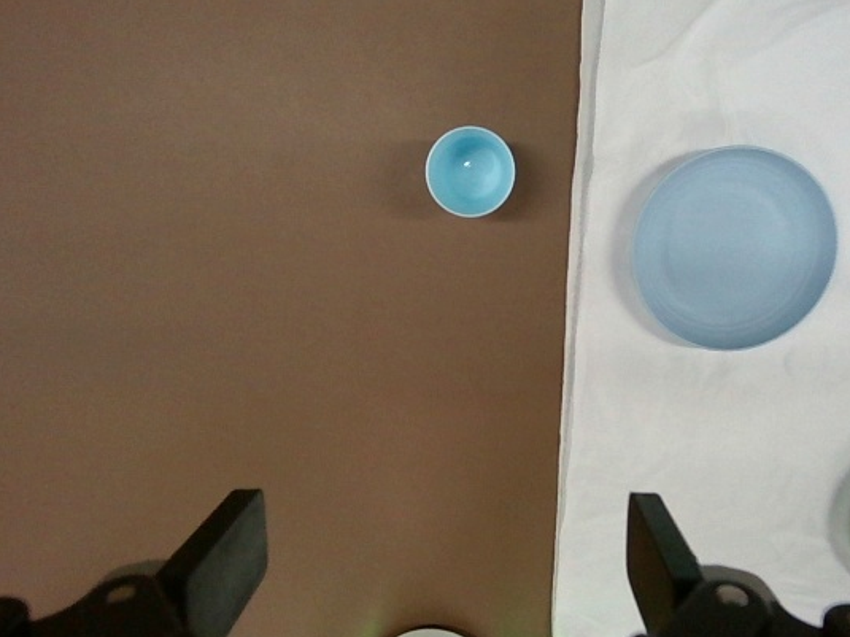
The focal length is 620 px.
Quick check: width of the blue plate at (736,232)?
0.200 meters
